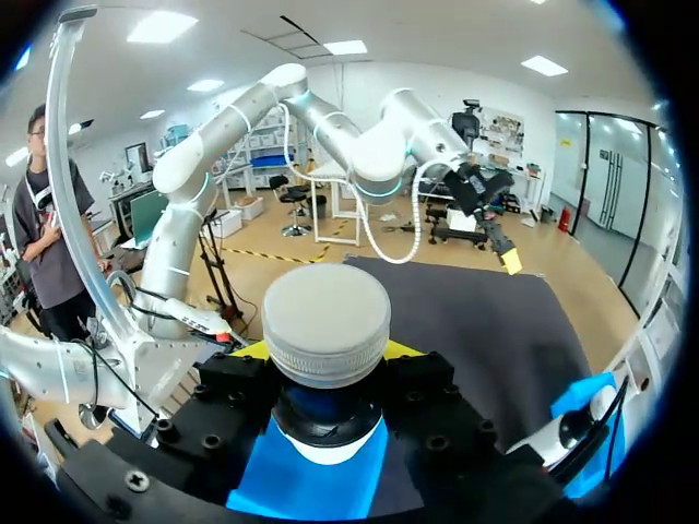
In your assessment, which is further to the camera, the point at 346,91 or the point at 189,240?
the point at 346,91

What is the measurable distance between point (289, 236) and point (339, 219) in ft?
2.32

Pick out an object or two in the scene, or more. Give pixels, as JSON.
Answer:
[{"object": "held bottle", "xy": [329, 321]}]

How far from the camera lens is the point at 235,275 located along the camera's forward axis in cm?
188.4

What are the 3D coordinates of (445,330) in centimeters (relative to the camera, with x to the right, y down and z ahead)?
(22.5, 15.6, 42.6)

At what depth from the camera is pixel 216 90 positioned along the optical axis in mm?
3480

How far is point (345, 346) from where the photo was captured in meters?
0.06

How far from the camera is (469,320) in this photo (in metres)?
0.44

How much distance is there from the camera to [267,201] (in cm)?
357.8

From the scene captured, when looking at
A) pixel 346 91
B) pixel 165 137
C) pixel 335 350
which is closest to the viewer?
pixel 335 350

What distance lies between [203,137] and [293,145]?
3.94m

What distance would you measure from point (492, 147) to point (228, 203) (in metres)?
4.64

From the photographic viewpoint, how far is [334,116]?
1.543ft

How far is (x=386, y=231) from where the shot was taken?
8.442 feet

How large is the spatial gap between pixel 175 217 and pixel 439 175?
54.7 centimetres

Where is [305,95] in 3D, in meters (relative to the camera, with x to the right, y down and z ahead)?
(-0.084, -0.426, 0.504)

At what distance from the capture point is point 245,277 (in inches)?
72.64

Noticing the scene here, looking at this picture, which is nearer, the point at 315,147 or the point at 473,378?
the point at 473,378
